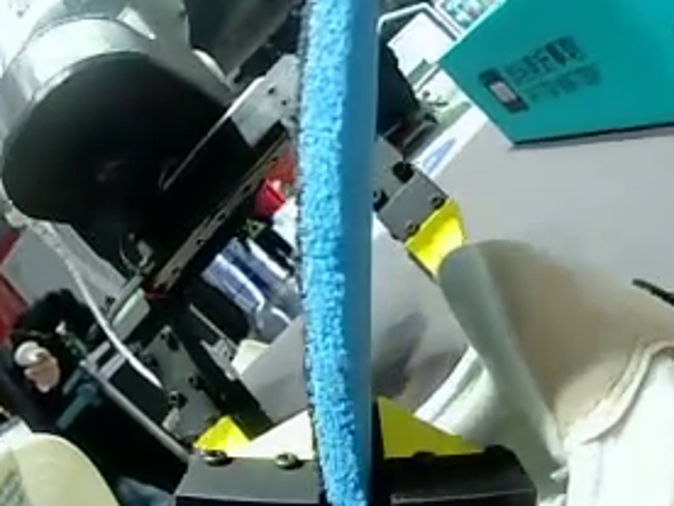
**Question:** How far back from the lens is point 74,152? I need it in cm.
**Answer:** Approximately 14.5 cm.

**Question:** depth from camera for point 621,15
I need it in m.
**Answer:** Approximately 0.251 m.

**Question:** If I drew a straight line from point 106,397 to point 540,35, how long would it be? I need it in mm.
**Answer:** Approximately 1985 mm.

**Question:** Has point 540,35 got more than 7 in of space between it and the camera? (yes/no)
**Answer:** Yes.

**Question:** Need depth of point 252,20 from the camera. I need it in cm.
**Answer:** Approximately 685.0 cm.

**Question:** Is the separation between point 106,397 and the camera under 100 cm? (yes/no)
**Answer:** No.

